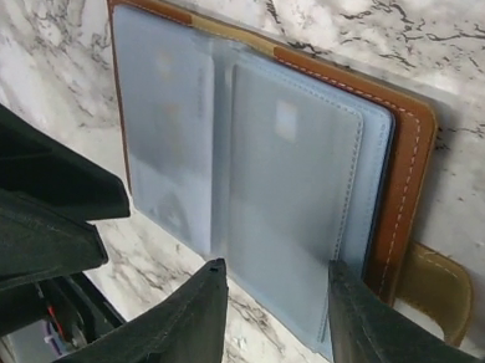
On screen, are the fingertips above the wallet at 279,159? no
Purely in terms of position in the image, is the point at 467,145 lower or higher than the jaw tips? higher
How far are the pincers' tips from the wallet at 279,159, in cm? 3.5 centimetres
